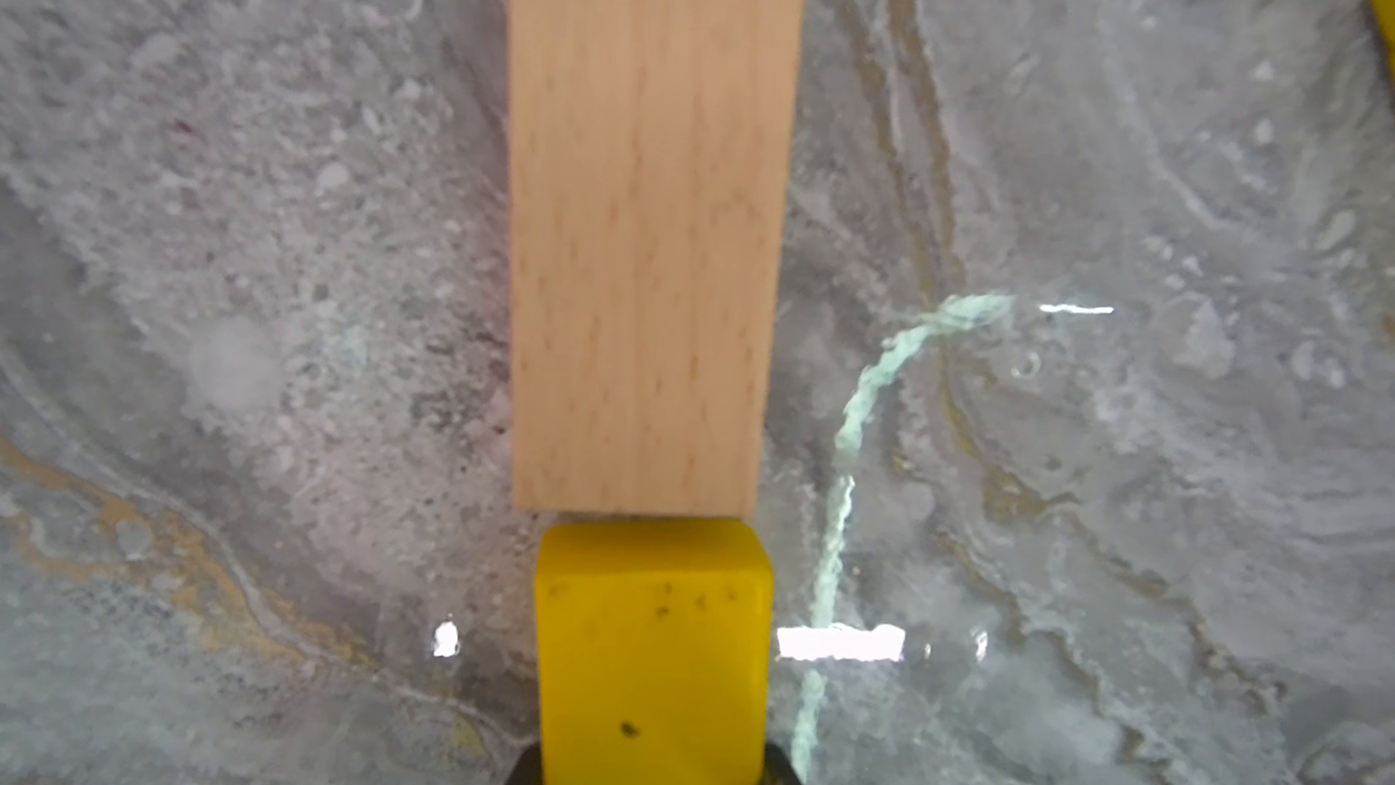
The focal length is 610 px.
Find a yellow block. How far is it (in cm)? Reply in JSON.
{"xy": [651, 593], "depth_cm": 7.4}
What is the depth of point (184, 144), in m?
0.073
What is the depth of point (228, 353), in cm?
8.0
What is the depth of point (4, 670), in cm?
8.9
